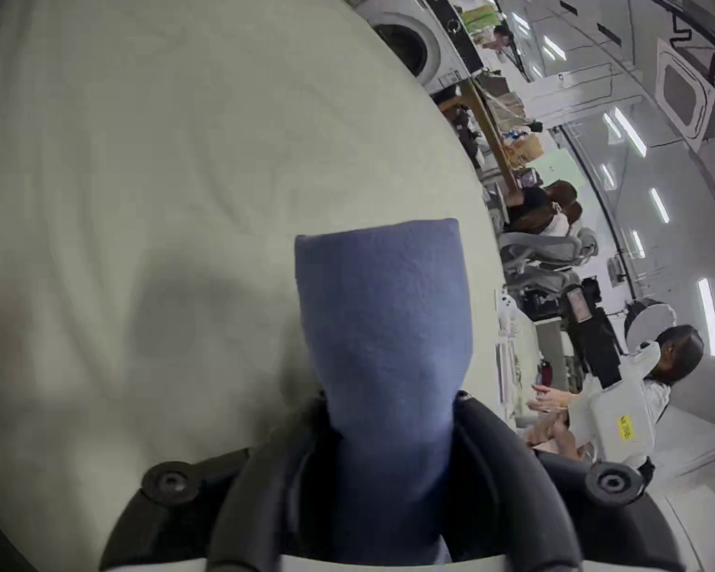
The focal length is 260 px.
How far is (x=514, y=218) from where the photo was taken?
1.43 metres

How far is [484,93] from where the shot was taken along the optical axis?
3.372ft

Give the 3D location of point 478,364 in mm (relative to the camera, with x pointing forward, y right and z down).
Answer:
(495, 245, 166)

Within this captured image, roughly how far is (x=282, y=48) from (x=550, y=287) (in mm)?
2313

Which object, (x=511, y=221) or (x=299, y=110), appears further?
(x=511, y=221)

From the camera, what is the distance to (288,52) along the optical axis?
22.9cm

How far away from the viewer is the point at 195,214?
0.467 feet

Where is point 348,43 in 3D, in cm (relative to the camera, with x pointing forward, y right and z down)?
(37.0, -3.4, -46.5)

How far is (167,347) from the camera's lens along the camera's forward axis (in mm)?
119

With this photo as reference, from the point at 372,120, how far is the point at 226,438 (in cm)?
42.4

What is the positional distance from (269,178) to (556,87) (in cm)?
737.1

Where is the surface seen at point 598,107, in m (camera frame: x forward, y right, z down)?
(3.547, 5.802, -4.332)

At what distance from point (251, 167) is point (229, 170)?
0.02 meters

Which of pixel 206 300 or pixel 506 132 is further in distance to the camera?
pixel 506 132

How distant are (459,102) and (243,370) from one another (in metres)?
1.54

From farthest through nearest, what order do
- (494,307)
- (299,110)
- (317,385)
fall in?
1. (494,307)
2. (299,110)
3. (317,385)

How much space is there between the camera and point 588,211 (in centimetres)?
480.9

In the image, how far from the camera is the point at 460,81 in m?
1.01

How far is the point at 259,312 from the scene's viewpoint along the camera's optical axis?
0.556ft

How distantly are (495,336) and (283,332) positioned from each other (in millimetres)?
631

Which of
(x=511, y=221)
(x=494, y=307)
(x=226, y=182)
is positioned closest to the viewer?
(x=226, y=182)

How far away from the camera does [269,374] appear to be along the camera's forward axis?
16.6 centimetres
